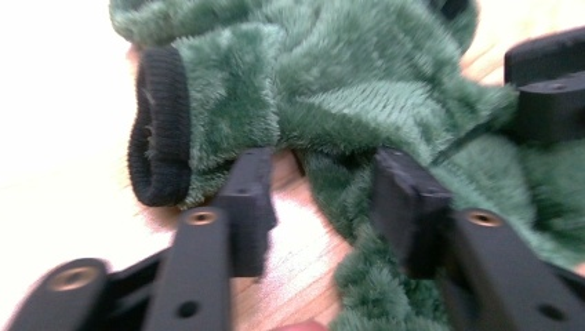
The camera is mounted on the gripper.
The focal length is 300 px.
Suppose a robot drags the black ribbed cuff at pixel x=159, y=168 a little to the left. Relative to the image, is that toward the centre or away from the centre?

Away from the centre

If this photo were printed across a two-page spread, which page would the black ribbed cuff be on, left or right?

Left

